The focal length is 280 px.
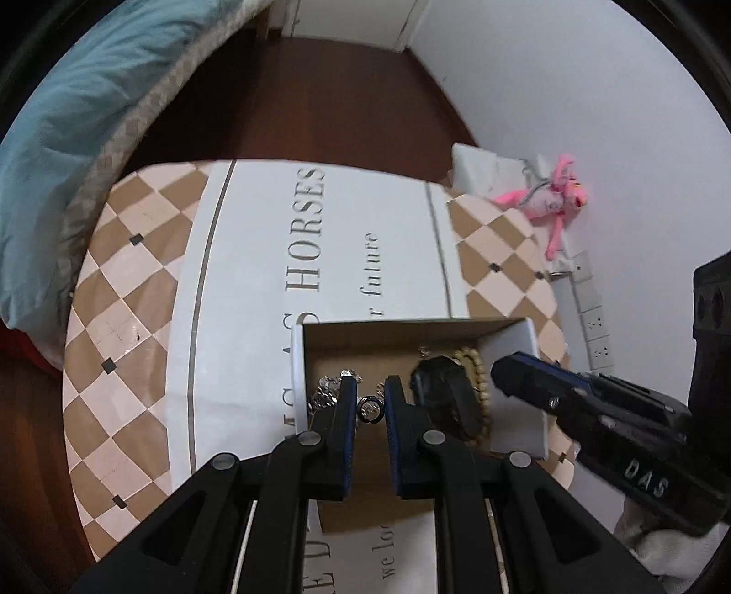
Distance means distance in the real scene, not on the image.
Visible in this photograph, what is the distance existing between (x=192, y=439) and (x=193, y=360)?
2.40 inches

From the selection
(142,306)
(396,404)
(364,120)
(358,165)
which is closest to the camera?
(396,404)

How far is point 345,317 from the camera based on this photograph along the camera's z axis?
0.23 m

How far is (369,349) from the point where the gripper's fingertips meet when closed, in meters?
0.10

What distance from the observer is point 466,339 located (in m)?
0.24

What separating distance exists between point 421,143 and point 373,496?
1269mm

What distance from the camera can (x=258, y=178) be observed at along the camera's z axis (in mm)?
249

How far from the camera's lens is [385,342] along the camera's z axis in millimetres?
212

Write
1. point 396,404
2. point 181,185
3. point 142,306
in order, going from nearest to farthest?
point 396,404 < point 142,306 < point 181,185

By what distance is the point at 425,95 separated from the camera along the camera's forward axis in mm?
1268

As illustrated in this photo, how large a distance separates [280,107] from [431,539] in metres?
1.35

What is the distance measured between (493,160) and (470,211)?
0.66m

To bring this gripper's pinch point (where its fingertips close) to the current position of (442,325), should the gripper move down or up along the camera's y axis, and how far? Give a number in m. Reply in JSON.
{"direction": "up", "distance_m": 0.025}

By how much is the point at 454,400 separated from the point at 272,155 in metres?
0.96

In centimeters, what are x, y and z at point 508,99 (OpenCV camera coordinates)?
(57.3, -86.0, 79.0)

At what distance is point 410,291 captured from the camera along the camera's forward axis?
0.26 metres

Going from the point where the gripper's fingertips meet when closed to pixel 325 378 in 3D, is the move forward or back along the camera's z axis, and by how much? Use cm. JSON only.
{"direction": "forward", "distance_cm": 7.7}

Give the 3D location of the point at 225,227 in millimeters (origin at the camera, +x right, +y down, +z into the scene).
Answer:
(-129, -75, 223)

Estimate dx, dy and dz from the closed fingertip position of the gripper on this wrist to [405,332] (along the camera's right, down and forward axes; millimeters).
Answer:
(27, -20, 61)

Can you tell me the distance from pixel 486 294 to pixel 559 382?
18.9 cm

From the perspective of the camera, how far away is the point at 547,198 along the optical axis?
0.65 metres

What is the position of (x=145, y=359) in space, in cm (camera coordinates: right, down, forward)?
(-17.7, 3.9, 16.9)

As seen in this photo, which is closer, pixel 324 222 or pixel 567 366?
pixel 324 222

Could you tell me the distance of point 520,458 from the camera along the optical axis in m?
0.07

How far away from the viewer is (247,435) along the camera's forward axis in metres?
0.18

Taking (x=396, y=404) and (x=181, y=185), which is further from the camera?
(x=181, y=185)
